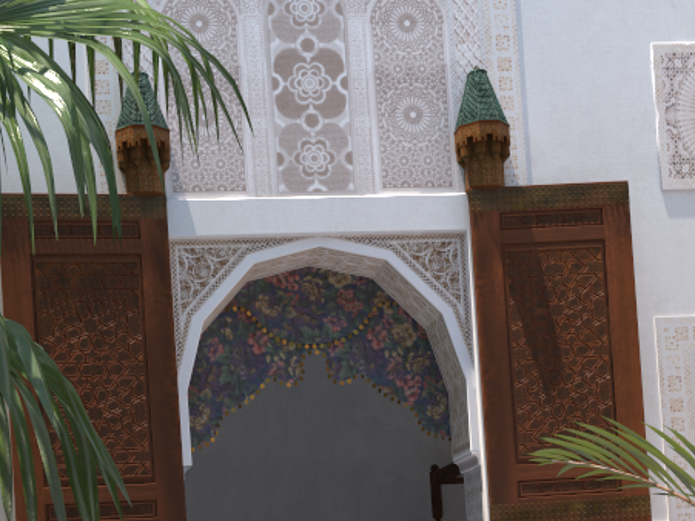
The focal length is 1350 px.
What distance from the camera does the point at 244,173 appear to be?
16.3 ft

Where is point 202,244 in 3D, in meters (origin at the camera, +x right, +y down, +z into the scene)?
(-0.51, -0.05, 4.89)

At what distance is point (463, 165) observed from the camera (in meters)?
5.11

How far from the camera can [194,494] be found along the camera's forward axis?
7377 mm

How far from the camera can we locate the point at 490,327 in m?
4.91

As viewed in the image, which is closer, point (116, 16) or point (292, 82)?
point (116, 16)

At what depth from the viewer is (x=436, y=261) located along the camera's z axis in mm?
5029

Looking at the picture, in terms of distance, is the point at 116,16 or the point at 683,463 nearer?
the point at 116,16

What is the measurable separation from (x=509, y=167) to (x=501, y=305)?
0.54m

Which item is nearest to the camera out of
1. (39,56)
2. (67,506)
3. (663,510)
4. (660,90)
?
(39,56)

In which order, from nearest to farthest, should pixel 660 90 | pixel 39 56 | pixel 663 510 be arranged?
1. pixel 39 56
2. pixel 663 510
3. pixel 660 90

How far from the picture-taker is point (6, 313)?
4576mm

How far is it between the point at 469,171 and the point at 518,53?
1.71 feet

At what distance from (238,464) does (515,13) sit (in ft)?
10.4

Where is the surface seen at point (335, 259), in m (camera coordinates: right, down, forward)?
(-0.05, 0.00, 5.09)

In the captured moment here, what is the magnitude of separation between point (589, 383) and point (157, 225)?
1617 millimetres

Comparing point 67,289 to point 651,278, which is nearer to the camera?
point 67,289

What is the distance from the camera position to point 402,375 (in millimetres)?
5181

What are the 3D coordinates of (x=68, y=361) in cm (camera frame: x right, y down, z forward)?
(-94, 33, 459)

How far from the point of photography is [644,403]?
198 inches

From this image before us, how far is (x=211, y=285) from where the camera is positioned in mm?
4859

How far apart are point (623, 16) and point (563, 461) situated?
5.88 ft

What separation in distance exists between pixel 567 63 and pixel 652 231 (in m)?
0.69
